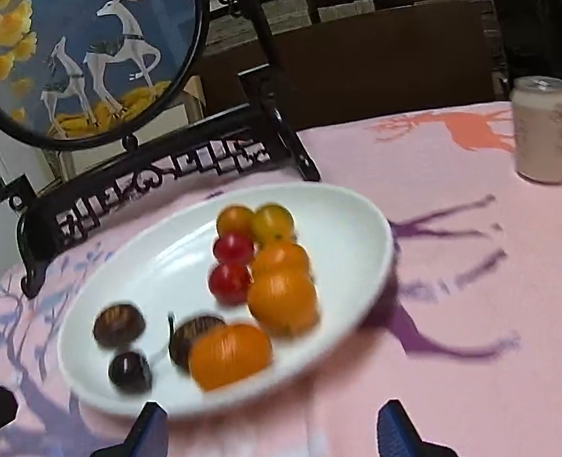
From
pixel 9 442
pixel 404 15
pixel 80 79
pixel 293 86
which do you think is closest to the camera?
pixel 9 442

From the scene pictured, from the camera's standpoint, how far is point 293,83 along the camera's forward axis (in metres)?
1.14

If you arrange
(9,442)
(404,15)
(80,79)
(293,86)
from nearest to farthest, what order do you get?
(9,442) < (80,79) < (404,15) < (293,86)

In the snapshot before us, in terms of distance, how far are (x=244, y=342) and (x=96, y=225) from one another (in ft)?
1.29

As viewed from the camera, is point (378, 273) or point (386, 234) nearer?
point (378, 273)

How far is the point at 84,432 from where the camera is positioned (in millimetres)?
230

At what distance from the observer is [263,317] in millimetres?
233

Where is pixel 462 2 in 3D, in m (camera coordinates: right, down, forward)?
(0.462, -0.611, 0.898)

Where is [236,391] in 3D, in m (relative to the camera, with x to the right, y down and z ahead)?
(-0.021, 0.076, 0.183)

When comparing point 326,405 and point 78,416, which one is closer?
point 326,405

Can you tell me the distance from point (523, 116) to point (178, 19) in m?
0.38

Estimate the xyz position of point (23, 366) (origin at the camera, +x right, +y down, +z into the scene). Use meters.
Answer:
(-0.244, 0.120, 0.322)

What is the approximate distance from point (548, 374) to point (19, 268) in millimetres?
648

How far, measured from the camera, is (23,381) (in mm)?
301

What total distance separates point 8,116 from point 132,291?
0.30 meters

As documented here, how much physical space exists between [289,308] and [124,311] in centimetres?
13.9

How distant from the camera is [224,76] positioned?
1.19 metres

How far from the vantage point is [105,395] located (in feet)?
0.74

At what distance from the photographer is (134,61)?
17.52 inches

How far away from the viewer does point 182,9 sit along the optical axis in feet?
1.42

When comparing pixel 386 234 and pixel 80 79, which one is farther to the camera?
pixel 80 79

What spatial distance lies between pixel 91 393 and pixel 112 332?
7.1cm

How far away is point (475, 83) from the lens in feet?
3.24
